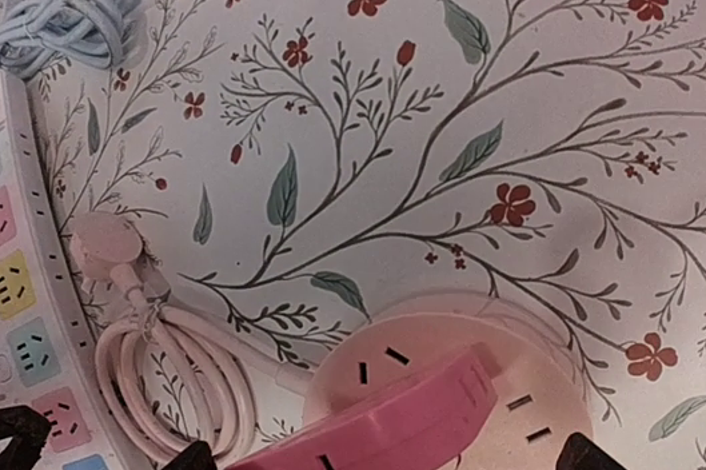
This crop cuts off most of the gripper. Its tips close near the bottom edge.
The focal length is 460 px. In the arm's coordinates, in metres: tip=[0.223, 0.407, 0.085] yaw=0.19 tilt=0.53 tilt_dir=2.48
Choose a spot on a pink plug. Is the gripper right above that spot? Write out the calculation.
Pink plug: at (393, 438)
Going straight down, the gripper lands at: (386, 467)
Error right in the image: about 0.005 m
Error up in the image: about 0.014 m
Image right, in the arm's axes = (cos(yaw), sin(yaw)) = (cos(0.19), sin(0.19)) = (0.982, 0.189)
Image up, in the arm's axes = (-sin(yaw), cos(yaw)) = (-0.189, 0.982)
Move = error right * image right + error up * image up = 0.005 * (0.982, 0.189) + 0.014 * (-0.189, 0.982) = (0.002, 0.015) m
Goal = tip + move = (0.223, 0.407) + (0.002, 0.015) = (0.225, 0.422) m
Length of the move = sqrt(0.002^2 + 0.015^2) = 0.015 m
Lined up (within 0.02 m)? 0.015 < 0.02, so yes
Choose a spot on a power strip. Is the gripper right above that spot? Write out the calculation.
Power strip: at (30, 341)
Going straight down, the gripper lands at: (386, 467)
Error right in the image: about -0.229 m
Error up in the image: about -0.008 m (as if seen from straight overhead; perspective puts the point's pixel above the landing spot)
Image right, in the arm's axes = (cos(yaw), sin(yaw)) = (cos(0.19), sin(0.19)) = (0.982, 0.189)
Image up, in the arm's axes = (-sin(yaw), cos(yaw)) = (-0.189, 0.982)
Move = error right * image right + error up * image up = -0.229 * (0.982, 0.189) + (-0.008) * (-0.189, 0.982) = (-0.223, -0.051) m
Goal = tip + move = (0.223, 0.407) + (-0.223, -0.051) = (0.000, 0.356) m
Length of the move = sqrt((-0.223)^2 + (-0.051)^2) = 0.229 m
Lined up (within 0.02 m)? 0.229 >= 0.02, so no
